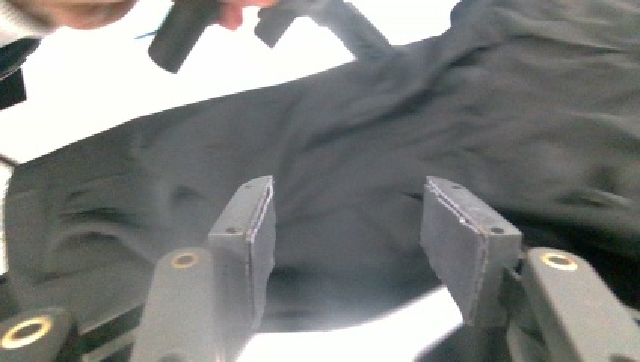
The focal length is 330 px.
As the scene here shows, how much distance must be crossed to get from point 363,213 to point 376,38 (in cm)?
15.2

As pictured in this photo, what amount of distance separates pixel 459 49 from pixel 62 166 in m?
0.278

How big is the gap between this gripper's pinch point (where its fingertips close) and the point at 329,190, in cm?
6.2

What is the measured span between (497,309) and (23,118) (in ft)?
0.971

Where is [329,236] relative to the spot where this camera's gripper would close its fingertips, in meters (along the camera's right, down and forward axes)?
(-0.004, 0.018, 0.047)

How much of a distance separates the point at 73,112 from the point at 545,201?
0.971ft

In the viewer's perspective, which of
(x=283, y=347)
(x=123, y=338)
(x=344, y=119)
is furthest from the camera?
(x=344, y=119)

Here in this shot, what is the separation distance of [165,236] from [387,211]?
0.372ft

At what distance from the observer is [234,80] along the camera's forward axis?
233 millimetres

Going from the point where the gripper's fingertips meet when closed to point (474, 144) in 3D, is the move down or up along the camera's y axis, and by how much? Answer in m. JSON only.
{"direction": "up", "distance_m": 0.030}

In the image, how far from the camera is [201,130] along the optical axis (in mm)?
205

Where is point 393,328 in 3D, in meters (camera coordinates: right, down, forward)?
(0.031, 0.060, 0.134)

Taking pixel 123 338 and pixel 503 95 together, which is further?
pixel 503 95

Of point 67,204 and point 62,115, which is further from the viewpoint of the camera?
point 62,115

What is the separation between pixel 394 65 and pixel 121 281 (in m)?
0.212

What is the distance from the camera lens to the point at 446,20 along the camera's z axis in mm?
265

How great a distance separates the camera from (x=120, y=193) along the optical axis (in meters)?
0.182

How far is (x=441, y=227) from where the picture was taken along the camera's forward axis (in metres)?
0.092

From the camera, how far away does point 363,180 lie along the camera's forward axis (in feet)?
0.582

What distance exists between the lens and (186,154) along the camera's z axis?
0.637 ft

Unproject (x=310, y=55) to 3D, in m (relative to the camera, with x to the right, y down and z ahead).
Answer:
(-0.006, -0.095, 0.245)

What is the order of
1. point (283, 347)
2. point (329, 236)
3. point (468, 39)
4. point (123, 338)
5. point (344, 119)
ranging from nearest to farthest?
point (123, 338) → point (283, 347) → point (329, 236) → point (344, 119) → point (468, 39)

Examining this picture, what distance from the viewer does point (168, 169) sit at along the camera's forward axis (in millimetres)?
188

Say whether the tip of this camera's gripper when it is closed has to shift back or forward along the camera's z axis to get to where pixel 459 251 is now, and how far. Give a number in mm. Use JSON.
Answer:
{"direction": "back", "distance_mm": 31}

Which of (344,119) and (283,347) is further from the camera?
(344,119)

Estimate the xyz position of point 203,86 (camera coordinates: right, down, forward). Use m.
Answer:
(-0.082, -0.067, 0.231)

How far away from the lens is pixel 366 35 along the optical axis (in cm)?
24.6
